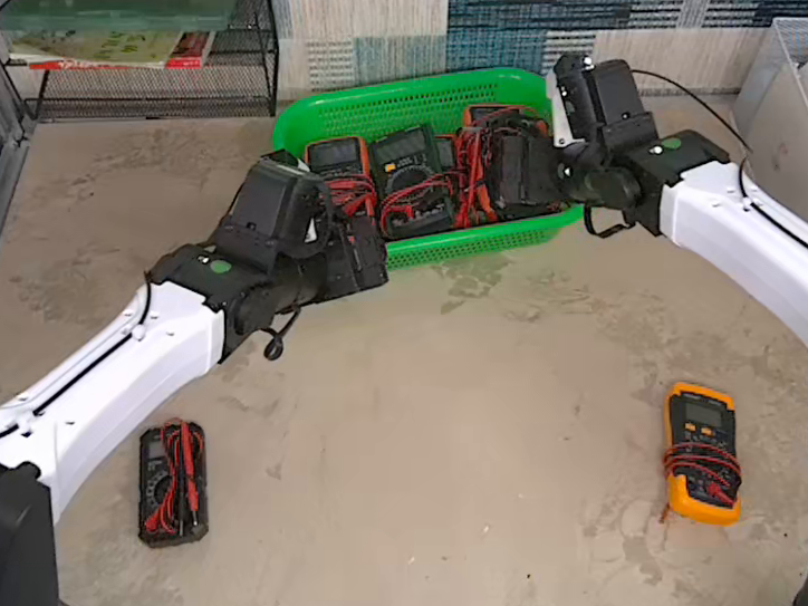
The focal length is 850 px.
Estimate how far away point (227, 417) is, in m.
0.940
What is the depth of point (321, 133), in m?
1.122
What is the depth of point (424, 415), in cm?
94.1
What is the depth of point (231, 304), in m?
0.600
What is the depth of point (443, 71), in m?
1.230
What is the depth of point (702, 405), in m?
0.908
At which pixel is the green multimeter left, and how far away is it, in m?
(414, 201), 0.999 m
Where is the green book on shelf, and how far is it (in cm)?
(85, 5), 101.0 cm
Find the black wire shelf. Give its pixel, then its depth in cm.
(195, 36), 106.6 cm
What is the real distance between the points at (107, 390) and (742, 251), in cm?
43.1
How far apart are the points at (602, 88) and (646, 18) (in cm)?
51.1
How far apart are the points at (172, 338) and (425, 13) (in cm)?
71.5
